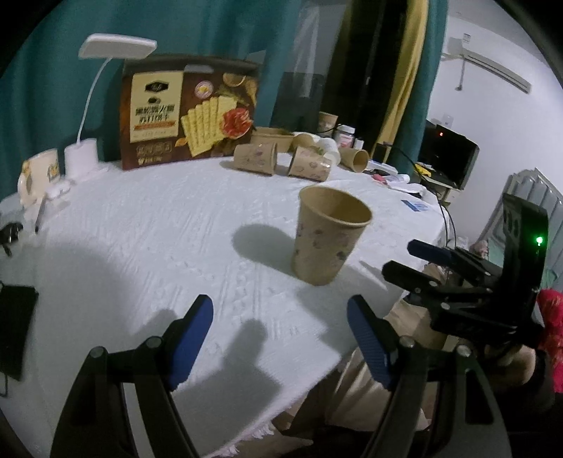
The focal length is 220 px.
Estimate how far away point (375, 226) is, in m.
0.364
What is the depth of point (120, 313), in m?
0.147
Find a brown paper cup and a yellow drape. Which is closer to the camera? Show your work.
Brown paper cup: at (333, 220), depth ≈ 16.9 cm
Yellow drape: at (391, 118), depth ≈ 92.3 cm
Compare the depths: 16.9 < 92.3
Answer: brown paper cup
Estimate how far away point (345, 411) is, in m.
0.292
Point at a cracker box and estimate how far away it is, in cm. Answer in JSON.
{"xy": [182, 107], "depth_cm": 37.2}
